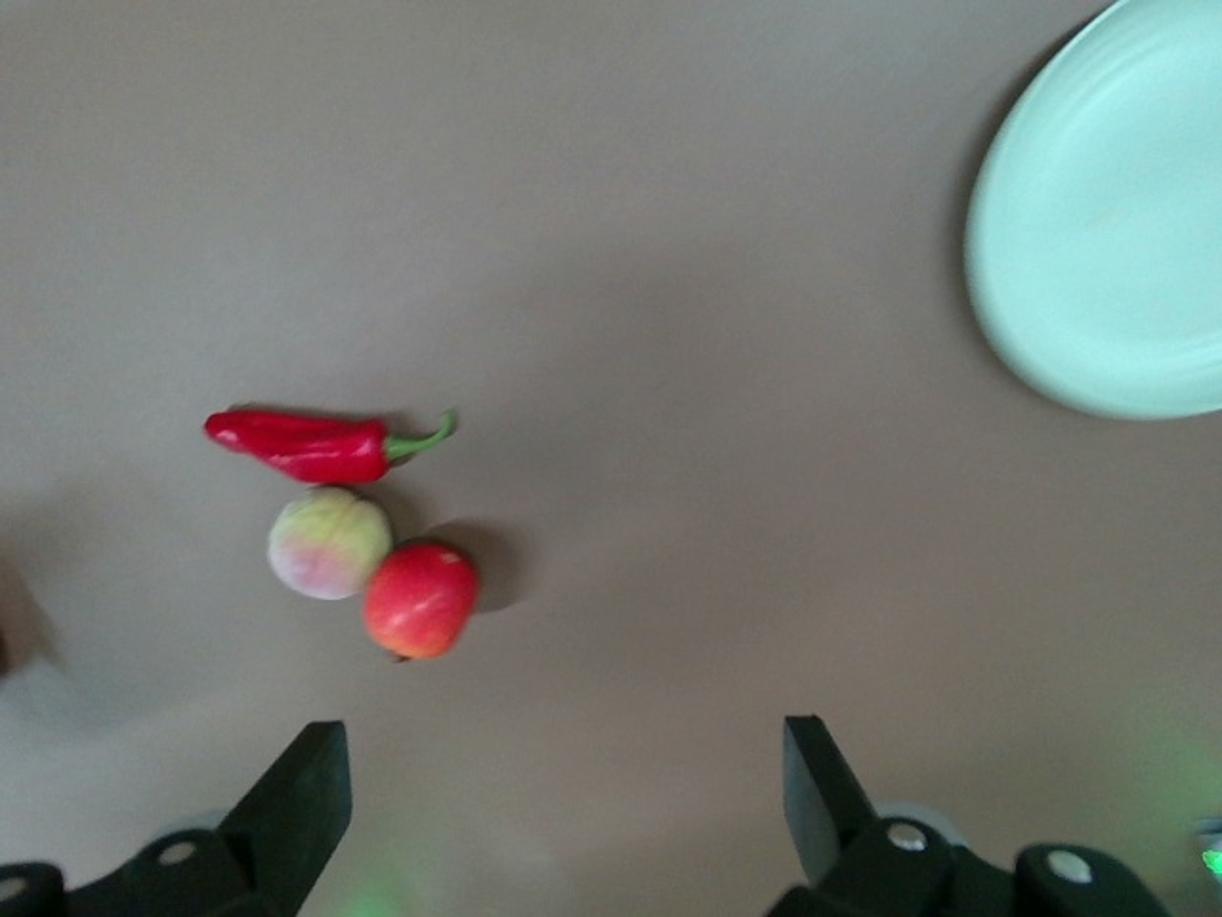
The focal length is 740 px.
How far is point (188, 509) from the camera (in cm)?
56.6
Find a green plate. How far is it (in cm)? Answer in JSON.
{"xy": [1106, 228], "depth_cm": 39.2}
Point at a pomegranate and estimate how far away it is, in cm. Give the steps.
Pixel: (419, 598)
Edges: (392, 650), (449, 547)
Apparent size = sqrt((449 - 392)^2 + (650 - 547)^2) = 118 px
Physical size: about 8.0 cm
Distance = focal length * physical size / apparent size = 740 * 8.0 / 118 = 50.2 cm
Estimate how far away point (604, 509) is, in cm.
51.9
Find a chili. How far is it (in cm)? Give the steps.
Pixel: (325, 442)
Edges: (219, 443), (426, 449)
Apparent size = sqrt((426 - 219)^2 + (449 - 443)^2) = 207 px
Physical size: about 14.1 cm
Distance = focal length * physical size / apparent size = 740 * 14.1 / 207 = 50.4 cm
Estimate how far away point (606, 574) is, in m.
0.541
